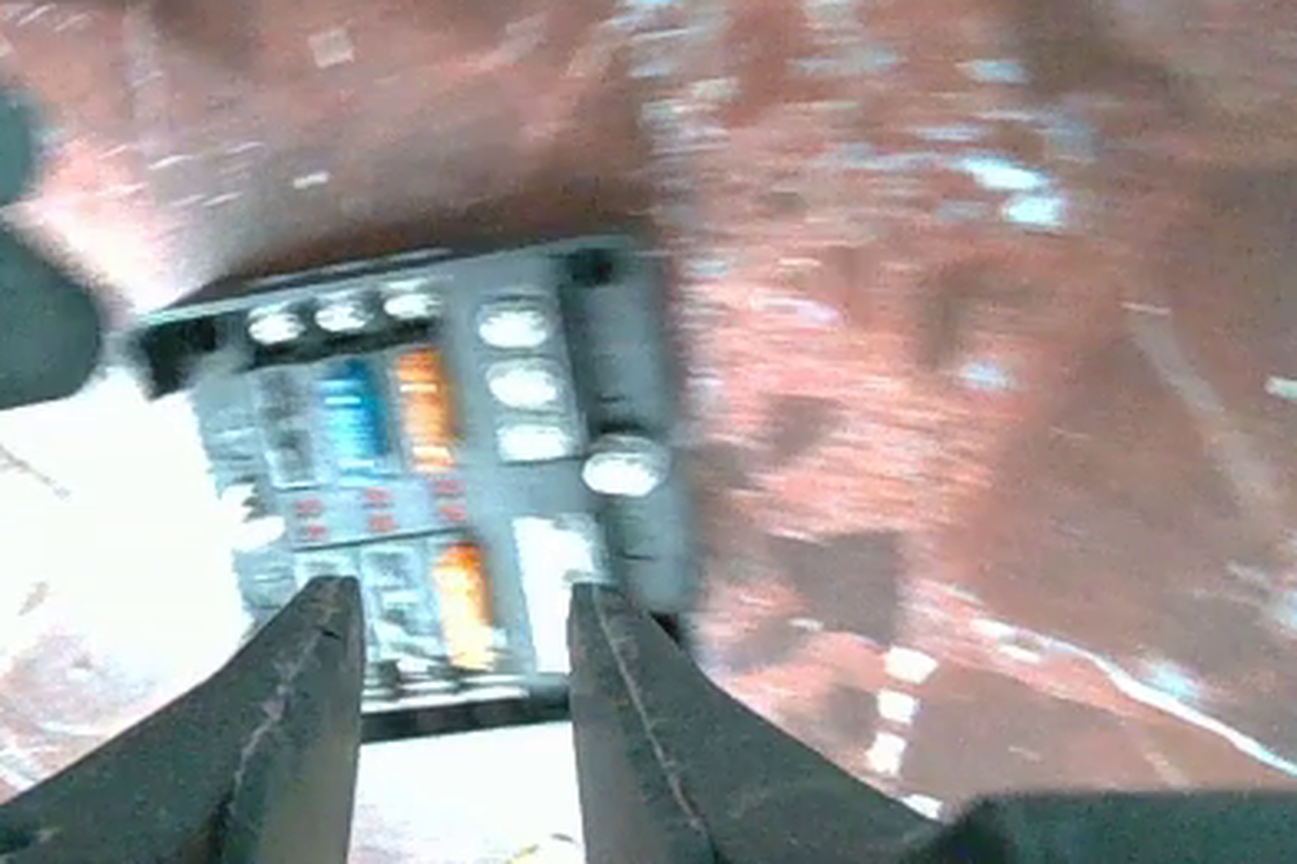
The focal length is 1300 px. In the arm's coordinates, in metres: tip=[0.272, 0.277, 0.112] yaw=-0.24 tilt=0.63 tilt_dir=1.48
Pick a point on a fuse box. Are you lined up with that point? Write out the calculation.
Fuse box: pixel (441, 432)
Where the gripper would land if lowered vertically: (492, 438)
Offset right in the image ≈ -0.008 m
Offset up in the image ≈ 0.001 m
Image right, in the arm's axes = (cos(yaw), sin(yaw)) = (cos(-0.24), sin(-0.24)) = (0.971, -0.238)
Image up, in the arm's axes = (-sin(yaw), cos(yaw)) = (0.238, 0.971)
Move = offset right × image right + offset up × image up = -0.008 × (0.971, -0.238) + 0.001 × (0.238, 0.971) = (-0.008, 0.003) m
Target = tip + move = (0.272, 0.277) + (-0.008, 0.003) = (0.264, 0.280) m
Length of the move = √((-0.008)² + 0.003²) = 0.009 m
Lined up (within 0.02 m)? 0.009 < 0.02, so yes
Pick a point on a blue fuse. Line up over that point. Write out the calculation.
Blue fuse: pixel (352, 402)
Where the gripper would land if lowered vertically: (492, 438)
Offset right in the image ≈ -0.023 m
Offset up in the image ≈ 0.006 m
Image right, in the arm's axes = (cos(yaw), sin(yaw)) = (cos(-0.24), sin(-0.24)) = (0.971, -0.238)
Image up, in the arm's axes = (-sin(yaw), cos(yaw)) = (0.238, 0.971)
Move = offset right × image right + offset up × image up = -0.023 × (0.971, -0.238) + 0.006 × (0.238, 0.971) = (-0.021, 0.011) m
Target = tip + move = (0.272, 0.277) + (-0.021, 0.011) = (0.251, 0.288) m
Length of the move = √((-0.021)² + 0.011²) = 0.024 m
Already lined up (within 0.02 m)? 0.024 ≥ 0.02, so no
